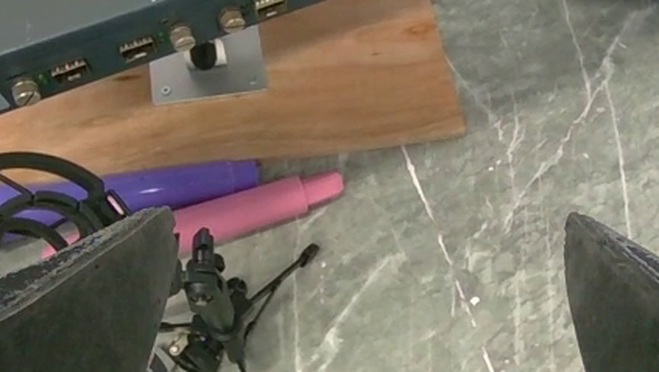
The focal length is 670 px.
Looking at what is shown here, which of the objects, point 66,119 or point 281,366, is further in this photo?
point 66,119

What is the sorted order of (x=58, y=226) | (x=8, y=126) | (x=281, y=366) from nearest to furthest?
(x=58, y=226) → (x=281, y=366) → (x=8, y=126)

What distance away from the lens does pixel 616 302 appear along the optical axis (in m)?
0.111

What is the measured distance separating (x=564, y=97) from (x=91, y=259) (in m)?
0.591

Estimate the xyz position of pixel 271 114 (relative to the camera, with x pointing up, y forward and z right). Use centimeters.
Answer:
(6.4, 60.1, -4.9)

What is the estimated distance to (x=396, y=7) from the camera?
2.139 ft

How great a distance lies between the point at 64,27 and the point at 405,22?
16.60 inches

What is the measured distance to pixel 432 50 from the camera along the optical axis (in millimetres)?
633

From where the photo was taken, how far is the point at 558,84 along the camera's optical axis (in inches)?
25.08

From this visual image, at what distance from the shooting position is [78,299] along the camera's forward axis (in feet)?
0.359

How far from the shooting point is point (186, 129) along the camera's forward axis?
23.35 inches

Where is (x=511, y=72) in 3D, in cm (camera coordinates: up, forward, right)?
(11.1, 64.1, 17.9)

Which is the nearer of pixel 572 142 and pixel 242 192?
pixel 242 192

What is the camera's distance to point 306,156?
0.595 metres

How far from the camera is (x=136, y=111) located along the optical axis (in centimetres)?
59.8

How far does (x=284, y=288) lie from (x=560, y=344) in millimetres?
229

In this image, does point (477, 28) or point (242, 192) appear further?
point (477, 28)

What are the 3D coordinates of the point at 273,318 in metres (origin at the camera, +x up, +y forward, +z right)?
(-0.104, 0.546, -0.043)

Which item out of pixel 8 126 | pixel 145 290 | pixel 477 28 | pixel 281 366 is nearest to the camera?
pixel 145 290

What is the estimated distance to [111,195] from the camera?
34.4 cm

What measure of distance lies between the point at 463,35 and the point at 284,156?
223 millimetres

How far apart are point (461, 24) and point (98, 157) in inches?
14.26

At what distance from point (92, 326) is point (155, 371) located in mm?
431
